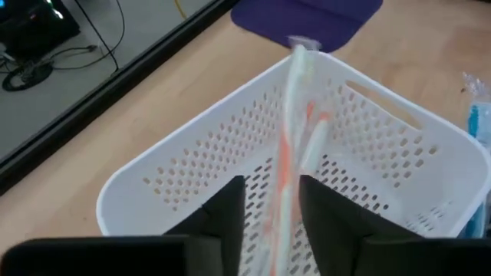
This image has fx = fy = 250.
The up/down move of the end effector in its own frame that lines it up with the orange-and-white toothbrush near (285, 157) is 2.0 cm down.
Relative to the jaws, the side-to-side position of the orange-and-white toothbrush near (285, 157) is 1.8 cm right.
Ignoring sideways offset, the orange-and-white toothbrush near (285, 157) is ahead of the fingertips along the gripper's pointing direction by 7.4 cm.
